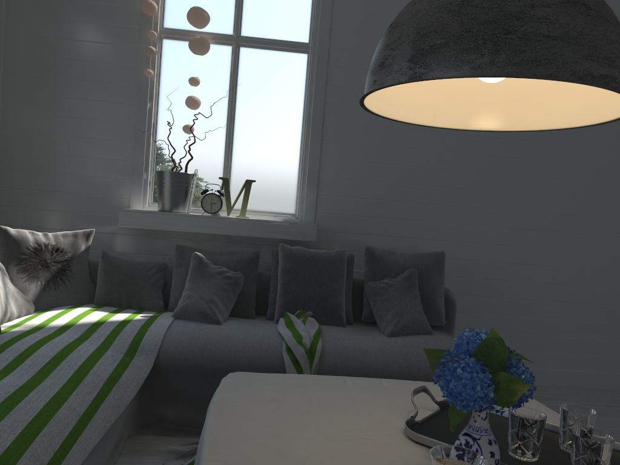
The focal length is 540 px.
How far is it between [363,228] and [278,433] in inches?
122

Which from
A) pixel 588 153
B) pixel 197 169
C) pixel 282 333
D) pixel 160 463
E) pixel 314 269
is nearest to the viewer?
pixel 160 463

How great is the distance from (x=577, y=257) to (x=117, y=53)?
4.13 meters

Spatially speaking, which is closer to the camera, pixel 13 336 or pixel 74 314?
pixel 13 336

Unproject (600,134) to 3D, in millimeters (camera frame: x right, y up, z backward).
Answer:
(2454, 909, -4538)

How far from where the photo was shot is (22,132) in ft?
13.7

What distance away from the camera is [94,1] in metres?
4.16

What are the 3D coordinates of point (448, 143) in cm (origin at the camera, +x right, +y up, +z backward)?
(115, 82, -444)

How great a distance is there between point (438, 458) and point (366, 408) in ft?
2.44

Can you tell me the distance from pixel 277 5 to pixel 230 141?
1154 mm

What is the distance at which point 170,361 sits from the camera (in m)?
3.03

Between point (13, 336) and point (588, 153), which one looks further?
point (588, 153)

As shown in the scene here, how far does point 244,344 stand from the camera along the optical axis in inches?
126

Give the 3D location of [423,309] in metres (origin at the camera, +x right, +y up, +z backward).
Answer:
(0.83, -0.49, -3.93)

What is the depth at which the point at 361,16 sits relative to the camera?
4.32m

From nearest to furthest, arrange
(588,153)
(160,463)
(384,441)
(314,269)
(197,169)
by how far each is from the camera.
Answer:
(384,441)
(160,463)
(314,269)
(197,169)
(588,153)

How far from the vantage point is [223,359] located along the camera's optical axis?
10.1ft

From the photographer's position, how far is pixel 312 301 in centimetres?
374

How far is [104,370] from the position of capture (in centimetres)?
265

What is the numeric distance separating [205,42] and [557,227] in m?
3.26

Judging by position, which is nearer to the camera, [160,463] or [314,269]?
[160,463]

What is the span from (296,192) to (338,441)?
3.16 metres

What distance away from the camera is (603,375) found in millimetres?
4660
